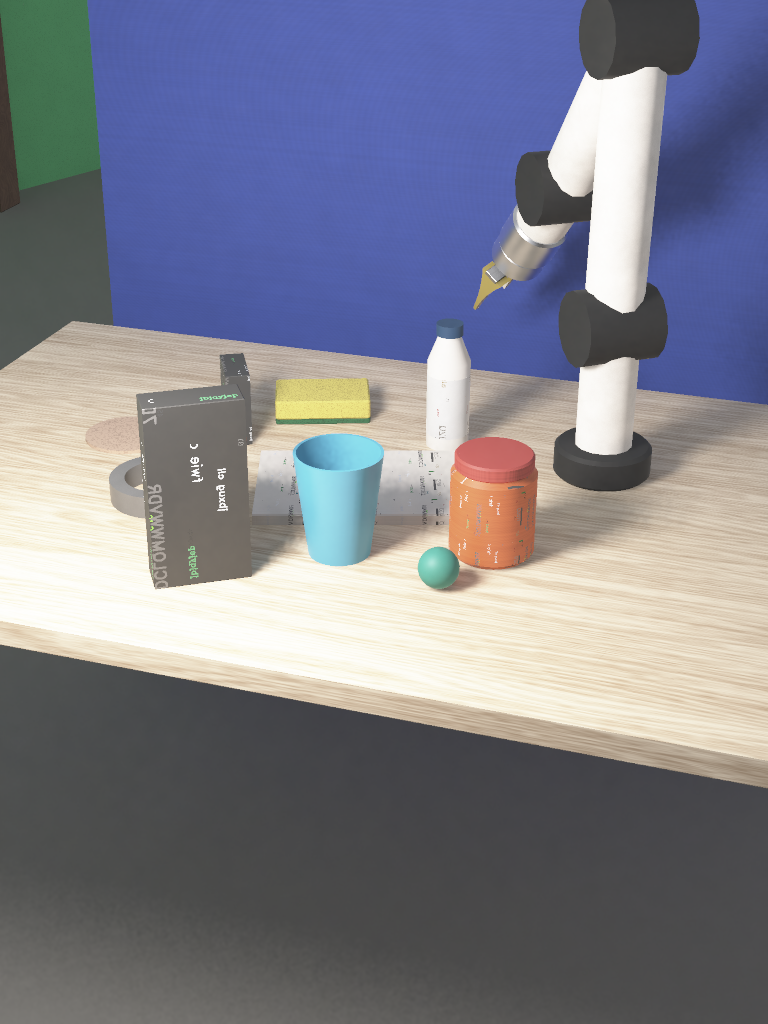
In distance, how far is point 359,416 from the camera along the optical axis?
1.779m

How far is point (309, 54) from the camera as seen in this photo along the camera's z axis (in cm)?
196.7

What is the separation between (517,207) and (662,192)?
254mm

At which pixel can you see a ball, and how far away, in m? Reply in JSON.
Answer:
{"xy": [438, 567], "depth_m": 1.415}

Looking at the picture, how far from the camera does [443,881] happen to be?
6.475 ft

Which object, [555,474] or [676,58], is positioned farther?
[555,474]

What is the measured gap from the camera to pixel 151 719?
7.529 ft

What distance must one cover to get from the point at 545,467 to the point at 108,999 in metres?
0.807

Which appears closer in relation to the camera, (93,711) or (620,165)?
(620,165)

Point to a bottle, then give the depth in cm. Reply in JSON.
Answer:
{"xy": [448, 388], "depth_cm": 167.9}

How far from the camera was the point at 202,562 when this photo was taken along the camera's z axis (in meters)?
1.436

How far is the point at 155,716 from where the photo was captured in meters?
2.302

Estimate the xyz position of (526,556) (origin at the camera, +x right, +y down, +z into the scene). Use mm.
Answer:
(138, 43, 1477)

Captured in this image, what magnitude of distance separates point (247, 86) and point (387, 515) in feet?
2.470

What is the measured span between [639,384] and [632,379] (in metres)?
0.438

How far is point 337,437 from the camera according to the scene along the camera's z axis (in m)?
1.493

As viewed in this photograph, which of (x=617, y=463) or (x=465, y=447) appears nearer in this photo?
(x=465, y=447)

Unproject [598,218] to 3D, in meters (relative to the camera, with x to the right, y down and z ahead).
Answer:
(0.215, -0.294, 1.521)

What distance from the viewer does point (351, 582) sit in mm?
1450
